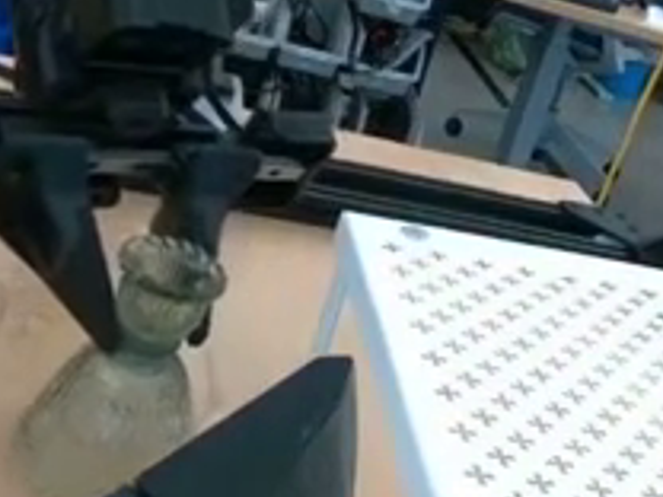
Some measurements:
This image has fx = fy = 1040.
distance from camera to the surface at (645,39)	221.3 centimeters
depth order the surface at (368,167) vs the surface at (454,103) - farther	The surface at (454,103)
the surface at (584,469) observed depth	25.4 centimeters
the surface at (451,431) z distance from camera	25.6 centimeters
